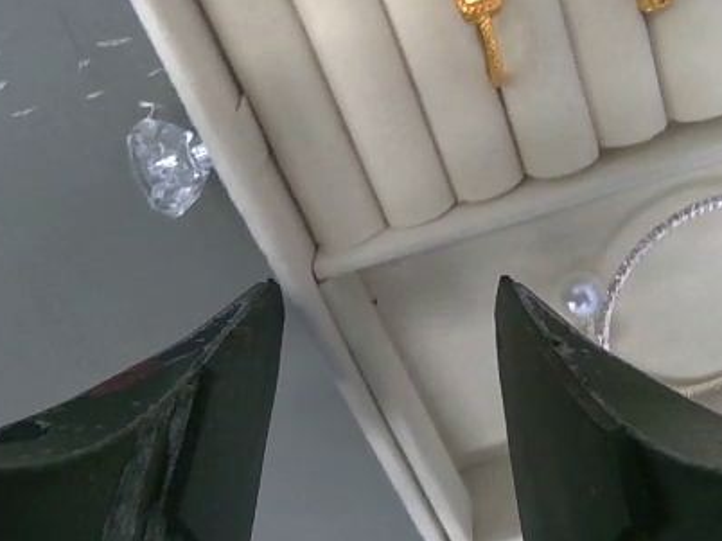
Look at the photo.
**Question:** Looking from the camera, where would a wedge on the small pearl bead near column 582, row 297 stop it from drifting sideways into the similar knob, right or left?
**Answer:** left

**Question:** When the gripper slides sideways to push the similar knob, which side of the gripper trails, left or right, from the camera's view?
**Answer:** right

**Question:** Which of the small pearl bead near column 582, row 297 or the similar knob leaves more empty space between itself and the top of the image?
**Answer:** the small pearl bead

